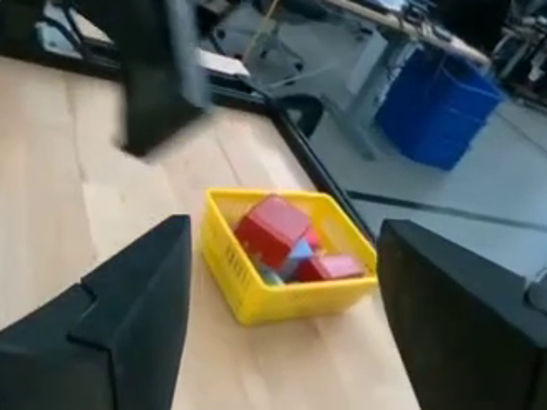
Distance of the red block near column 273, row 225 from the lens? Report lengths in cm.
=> 42.6
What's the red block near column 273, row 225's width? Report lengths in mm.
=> 43
